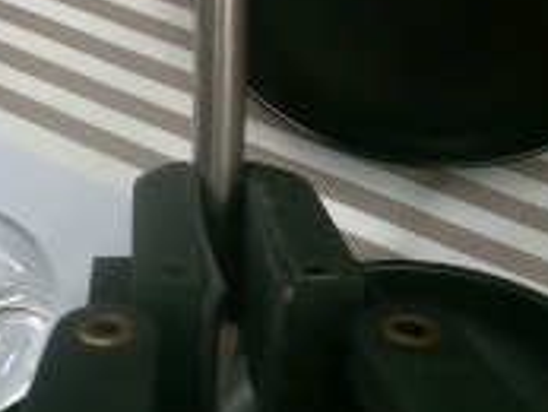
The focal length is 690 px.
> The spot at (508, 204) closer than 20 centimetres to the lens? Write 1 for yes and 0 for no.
0
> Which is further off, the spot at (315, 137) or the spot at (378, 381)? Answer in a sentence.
Of the two, the spot at (315, 137) and the spot at (378, 381), the farther is the spot at (315, 137).
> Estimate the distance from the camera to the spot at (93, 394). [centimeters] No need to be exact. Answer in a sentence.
Judging by eye, the spot at (93, 394) is 6 centimetres from the camera.
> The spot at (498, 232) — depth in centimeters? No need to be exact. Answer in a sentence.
The spot at (498, 232) appears at a camera distance of 31 centimetres.
